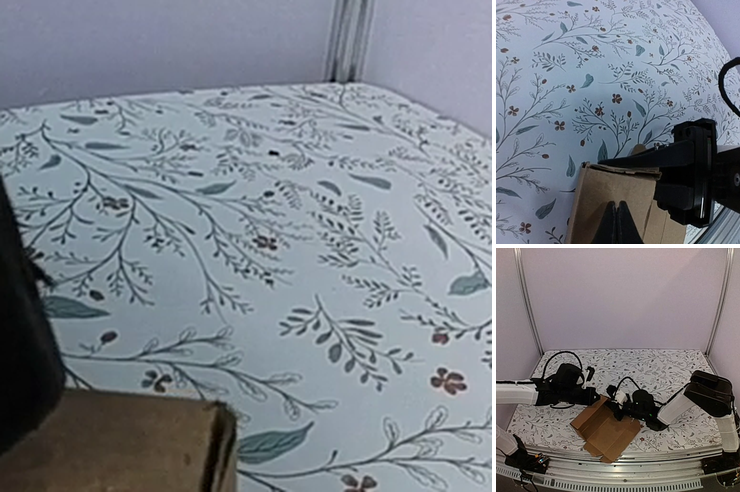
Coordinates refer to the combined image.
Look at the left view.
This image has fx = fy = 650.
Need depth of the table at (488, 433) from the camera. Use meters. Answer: That's 0.242 meters.
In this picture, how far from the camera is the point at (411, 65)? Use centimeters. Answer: It's roughly 67.1 centimeters from the lens.
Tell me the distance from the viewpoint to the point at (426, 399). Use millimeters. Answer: It's 256 millimeters away.
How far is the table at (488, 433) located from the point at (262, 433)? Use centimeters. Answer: They're about 9.4 centimeters apart.
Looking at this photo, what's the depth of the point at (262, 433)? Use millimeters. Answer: Looks like 228 millimeters.
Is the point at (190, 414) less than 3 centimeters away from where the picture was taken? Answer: nope
